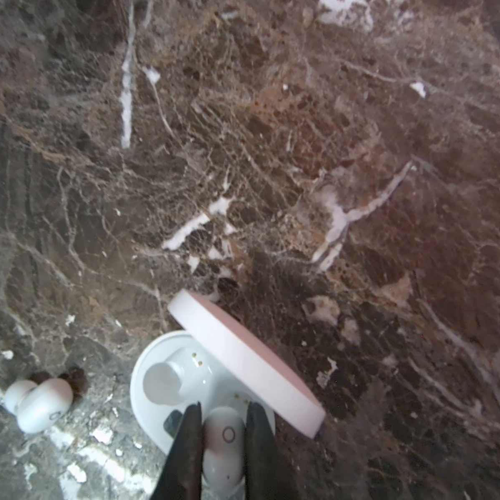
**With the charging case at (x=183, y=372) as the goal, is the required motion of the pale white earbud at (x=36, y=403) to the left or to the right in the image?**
Right

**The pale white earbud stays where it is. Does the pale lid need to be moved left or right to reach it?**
Left

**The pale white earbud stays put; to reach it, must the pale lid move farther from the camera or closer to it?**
Farther

